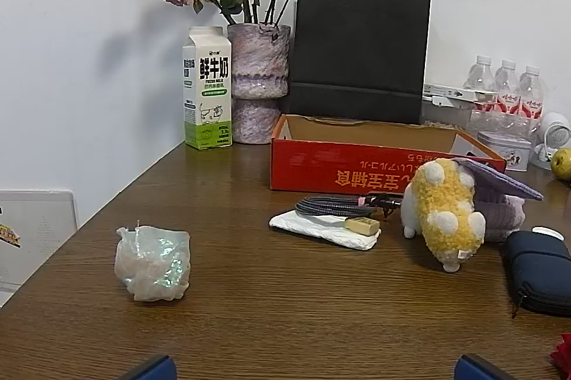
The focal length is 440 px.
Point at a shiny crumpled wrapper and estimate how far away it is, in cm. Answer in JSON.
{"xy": [153, 263], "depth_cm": 30.6}
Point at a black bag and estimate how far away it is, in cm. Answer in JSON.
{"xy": [360, 55], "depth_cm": 77.8}
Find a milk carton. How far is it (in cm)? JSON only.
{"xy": [207, 96], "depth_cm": 76.5}
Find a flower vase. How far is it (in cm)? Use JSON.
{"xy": [258, 84], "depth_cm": 79.1}
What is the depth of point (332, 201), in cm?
52.4
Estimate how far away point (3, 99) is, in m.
0.899
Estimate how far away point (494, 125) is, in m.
0.888
